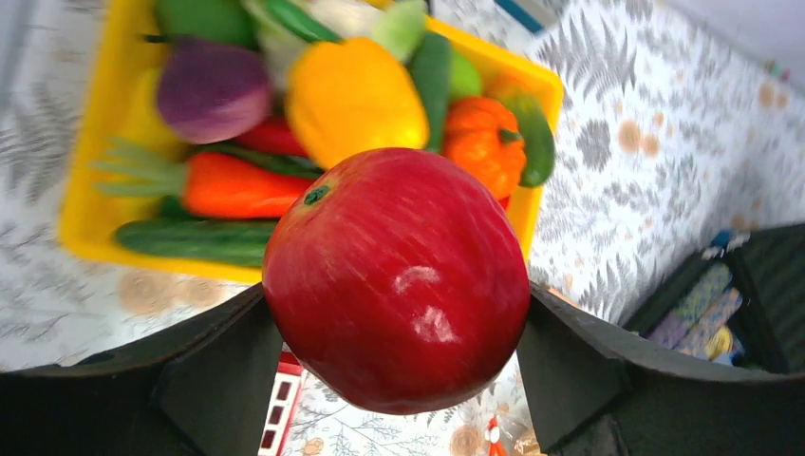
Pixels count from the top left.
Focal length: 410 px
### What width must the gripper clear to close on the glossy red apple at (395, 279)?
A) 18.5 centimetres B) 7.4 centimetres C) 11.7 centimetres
B)

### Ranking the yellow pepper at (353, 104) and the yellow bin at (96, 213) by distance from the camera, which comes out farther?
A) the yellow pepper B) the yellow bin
B)

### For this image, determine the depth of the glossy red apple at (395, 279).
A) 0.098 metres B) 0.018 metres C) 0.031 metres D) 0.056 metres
A)

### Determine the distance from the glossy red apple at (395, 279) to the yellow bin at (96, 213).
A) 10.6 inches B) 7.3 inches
A)

